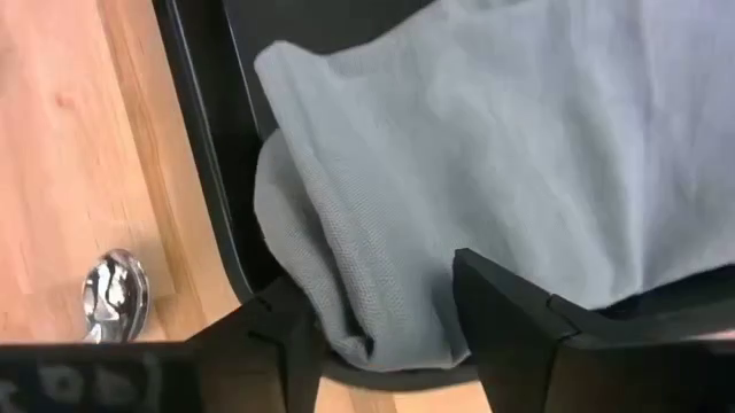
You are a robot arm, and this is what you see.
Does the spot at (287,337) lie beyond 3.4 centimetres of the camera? Yes.
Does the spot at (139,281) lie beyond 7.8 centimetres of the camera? Yes.
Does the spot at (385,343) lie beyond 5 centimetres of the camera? Yes.
